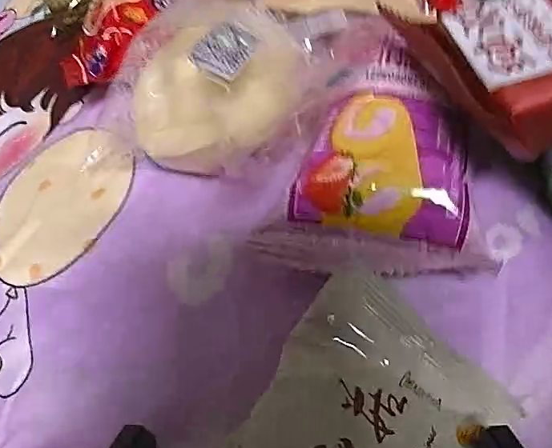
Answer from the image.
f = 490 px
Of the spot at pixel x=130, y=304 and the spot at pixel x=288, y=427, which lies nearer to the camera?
the spot at pixel x=288, y=427
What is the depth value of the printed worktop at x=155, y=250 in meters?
0.155 meters
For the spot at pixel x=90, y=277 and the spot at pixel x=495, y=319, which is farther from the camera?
the spot at pixel x=90, y=277
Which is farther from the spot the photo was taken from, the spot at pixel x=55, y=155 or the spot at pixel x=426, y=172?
the spot at pixel x=55, y=155
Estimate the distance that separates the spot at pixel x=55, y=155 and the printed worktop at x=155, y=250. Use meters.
0.070 meters
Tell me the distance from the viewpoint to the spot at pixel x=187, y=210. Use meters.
0.161 meters
